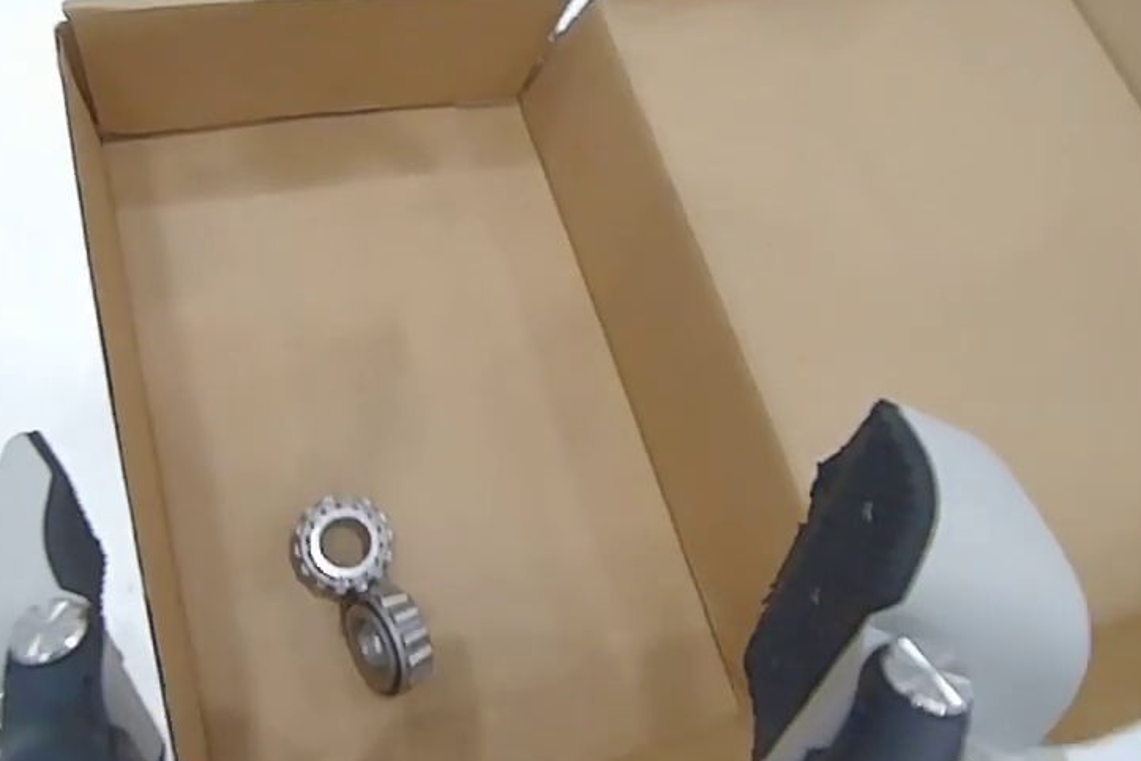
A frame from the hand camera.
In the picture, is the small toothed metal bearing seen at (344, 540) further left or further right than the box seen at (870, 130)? left
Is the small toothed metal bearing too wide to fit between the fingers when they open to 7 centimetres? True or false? false
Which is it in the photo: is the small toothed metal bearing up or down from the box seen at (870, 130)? down
